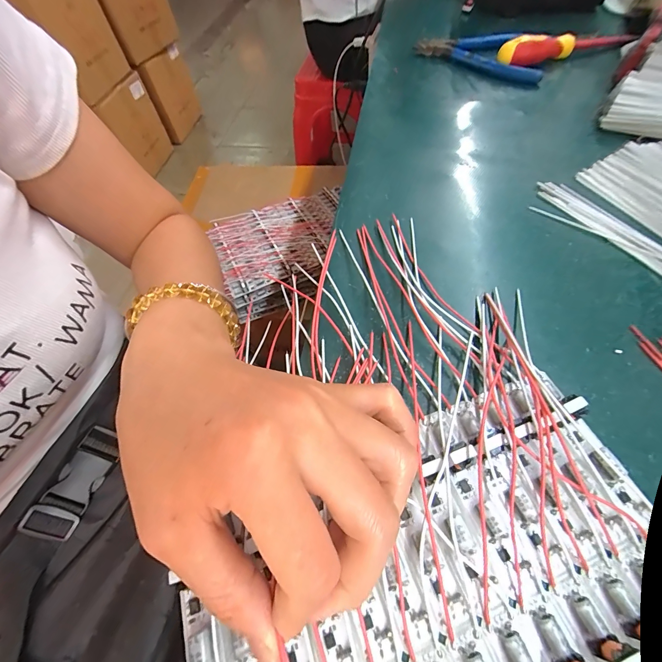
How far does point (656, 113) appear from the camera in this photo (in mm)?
247

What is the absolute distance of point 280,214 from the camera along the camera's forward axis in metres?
0.624

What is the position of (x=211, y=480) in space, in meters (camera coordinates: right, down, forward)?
(-0.033, 0.042, 0.091)

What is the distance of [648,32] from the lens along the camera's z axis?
0.245 metres

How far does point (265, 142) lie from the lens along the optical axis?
1.817 meters

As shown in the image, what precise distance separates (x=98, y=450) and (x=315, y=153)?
162.3 centimetres

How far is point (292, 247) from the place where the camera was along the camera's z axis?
0.557 meters

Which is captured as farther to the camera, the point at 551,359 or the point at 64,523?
the point at 64,523

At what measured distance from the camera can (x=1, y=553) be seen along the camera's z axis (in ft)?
0.728

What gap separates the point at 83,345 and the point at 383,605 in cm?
22.0

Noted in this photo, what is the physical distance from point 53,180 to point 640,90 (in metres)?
0.455

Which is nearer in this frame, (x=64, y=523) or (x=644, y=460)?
(x=644, y=460)

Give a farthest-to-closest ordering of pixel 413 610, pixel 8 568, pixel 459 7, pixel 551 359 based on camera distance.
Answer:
pixel 459 7 > pixel 8 568 > pixel 551 359 > pixel 413 610

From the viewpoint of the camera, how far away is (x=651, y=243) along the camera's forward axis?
0.681 ft

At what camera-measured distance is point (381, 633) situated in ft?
0.398

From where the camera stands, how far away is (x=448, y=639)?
0.120m

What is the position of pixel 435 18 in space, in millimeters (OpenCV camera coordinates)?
(153, -459, 481)

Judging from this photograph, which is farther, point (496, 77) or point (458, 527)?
point (496, 77)

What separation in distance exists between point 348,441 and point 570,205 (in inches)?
9.23

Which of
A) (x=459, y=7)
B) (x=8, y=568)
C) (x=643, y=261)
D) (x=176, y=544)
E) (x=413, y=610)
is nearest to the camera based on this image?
(x=176, y=544)

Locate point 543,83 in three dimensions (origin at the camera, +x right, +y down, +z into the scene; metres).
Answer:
(0.196, -0.228, 0.302)

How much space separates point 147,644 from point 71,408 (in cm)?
16.4
